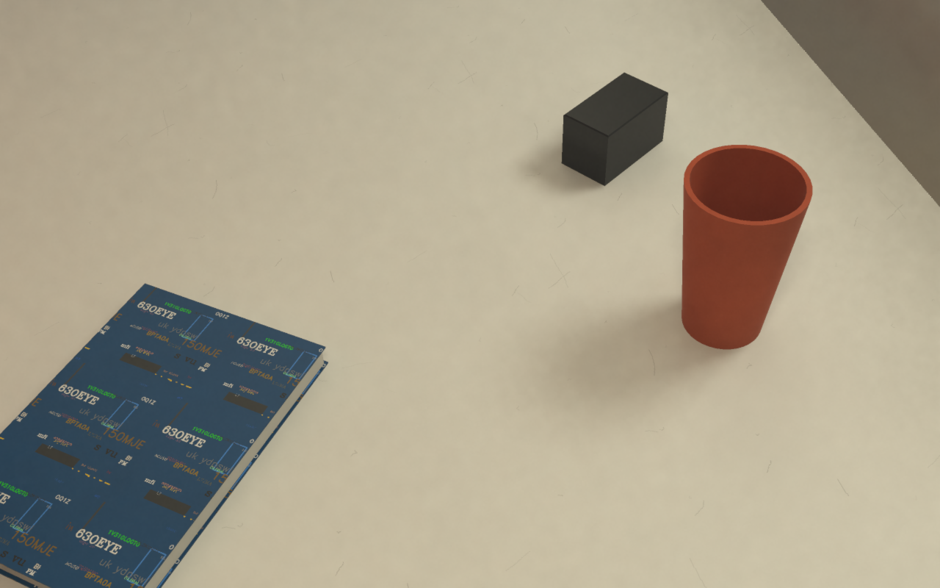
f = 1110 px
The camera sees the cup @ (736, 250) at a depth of 56.4 cm.
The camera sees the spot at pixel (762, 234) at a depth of 55.3 cm.
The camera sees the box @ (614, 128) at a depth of 70.7 cm.
